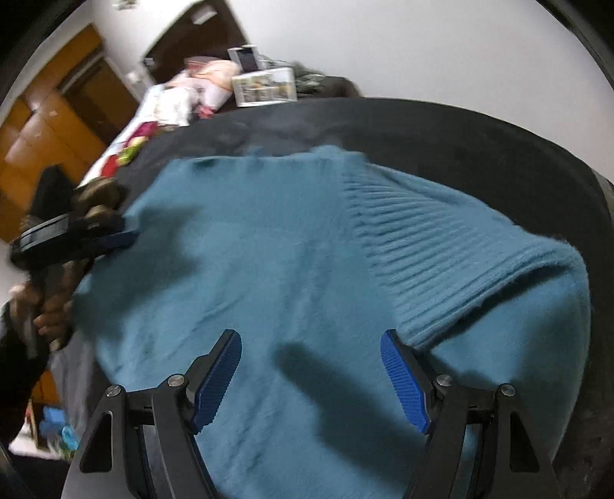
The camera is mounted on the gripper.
> Which is farther from the spot the photo was taken from, the spot at pixel 170,442 or the spot at pixel 212,99?
The spot at pixel 212,99.
> Find the sweater. Give the pixel, then the depth in centimeters.
276,261, 17.0 cm
> depth check: the spot at pixel 275,258 vs the spot at pixel 204,400, which is farther
The spot at pixel 275,258.
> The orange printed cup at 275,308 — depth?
Not in this picture.
